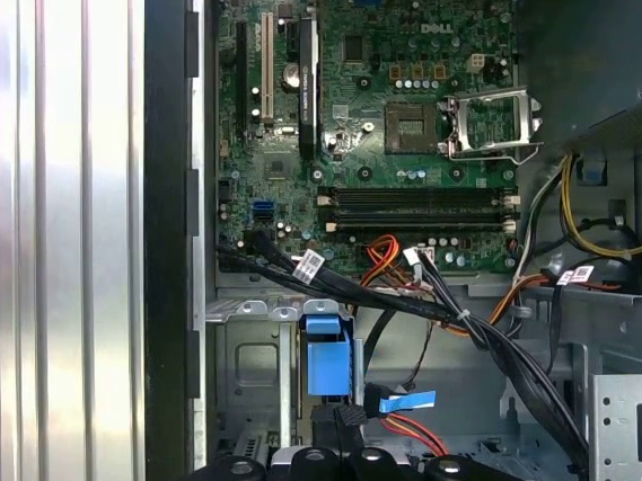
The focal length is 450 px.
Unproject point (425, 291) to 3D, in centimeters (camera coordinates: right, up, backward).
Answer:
(7.3, -3.5, -31.3)

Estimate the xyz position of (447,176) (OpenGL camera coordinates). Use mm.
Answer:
(103, 52, -370)

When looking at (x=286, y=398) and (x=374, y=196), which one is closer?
(x=286, y=398)

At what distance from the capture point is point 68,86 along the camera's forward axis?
14.83 inches

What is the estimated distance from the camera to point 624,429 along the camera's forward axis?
221 mm

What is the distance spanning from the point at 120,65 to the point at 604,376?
0.412m

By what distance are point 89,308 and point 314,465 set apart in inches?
12.86

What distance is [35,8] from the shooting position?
37.8 centimetres

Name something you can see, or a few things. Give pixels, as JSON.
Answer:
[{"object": "blue-ended cable", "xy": [406, 401]}]

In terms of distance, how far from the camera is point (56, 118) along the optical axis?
14.76 inches

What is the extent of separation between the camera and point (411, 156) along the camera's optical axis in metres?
0.371

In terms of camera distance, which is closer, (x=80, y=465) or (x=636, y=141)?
(x=636, y=141)

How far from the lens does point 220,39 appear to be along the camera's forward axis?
0.368m

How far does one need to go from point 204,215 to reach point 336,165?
0.174 metres

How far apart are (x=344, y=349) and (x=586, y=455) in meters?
0.154

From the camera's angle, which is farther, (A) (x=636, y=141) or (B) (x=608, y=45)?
(A) (x=636, y=141)

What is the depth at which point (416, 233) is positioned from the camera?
36.4cm

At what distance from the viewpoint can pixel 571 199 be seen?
384mm
